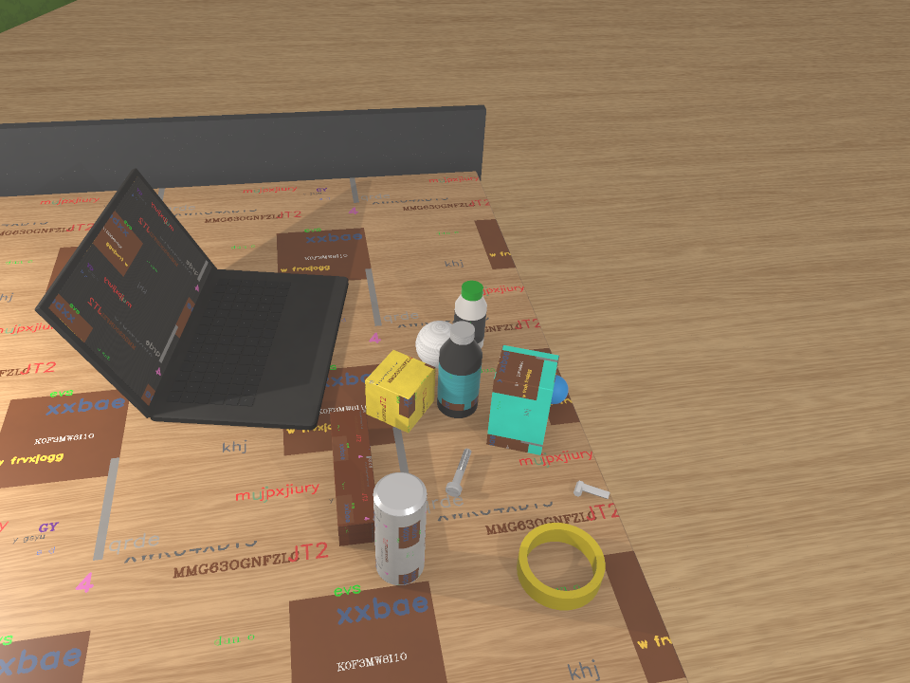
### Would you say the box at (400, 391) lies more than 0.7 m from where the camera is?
Yes.

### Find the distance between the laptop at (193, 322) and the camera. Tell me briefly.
Around 1.109 m.

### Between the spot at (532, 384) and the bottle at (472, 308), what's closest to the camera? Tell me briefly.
The spot at (532, 384) is the nearer one.

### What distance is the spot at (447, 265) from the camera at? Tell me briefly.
The spot at (447, 265) sits about 1.262 m away.

